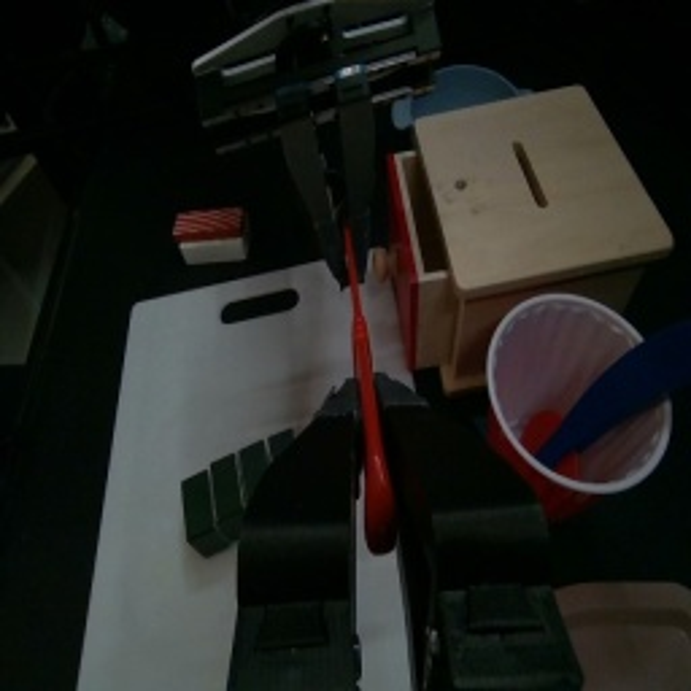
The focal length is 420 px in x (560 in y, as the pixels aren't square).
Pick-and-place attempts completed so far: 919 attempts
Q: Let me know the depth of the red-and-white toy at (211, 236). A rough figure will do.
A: It's 43 cm away.
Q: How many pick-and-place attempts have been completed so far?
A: 919 attempts
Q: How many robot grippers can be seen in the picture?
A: There are two robot grippers.
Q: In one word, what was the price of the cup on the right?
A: Unknown
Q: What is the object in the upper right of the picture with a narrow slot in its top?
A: It is a light wooden box with a drawer that has a red front.
